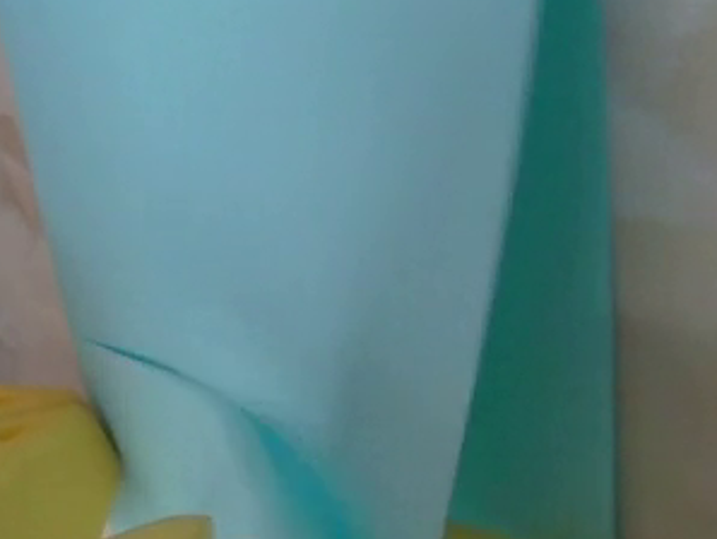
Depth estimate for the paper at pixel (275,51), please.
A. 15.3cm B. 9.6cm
B

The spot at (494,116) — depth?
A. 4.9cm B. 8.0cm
B

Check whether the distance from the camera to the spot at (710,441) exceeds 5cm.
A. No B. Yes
B

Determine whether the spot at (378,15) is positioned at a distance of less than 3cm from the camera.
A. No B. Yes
A

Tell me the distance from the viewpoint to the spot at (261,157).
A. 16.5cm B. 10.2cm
B

